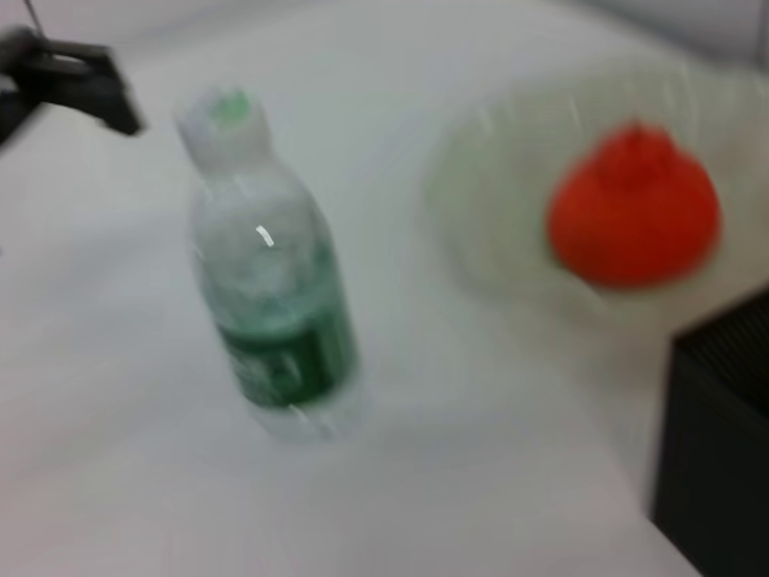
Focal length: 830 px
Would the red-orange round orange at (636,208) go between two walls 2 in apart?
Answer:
nope
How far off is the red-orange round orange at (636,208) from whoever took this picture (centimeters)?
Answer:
The depth is 40.5 cm.
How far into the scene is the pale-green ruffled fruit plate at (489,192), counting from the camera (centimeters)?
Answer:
I'd say 50.2 cm.
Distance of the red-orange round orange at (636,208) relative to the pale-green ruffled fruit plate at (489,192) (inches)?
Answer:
It comes to 4.4 in.
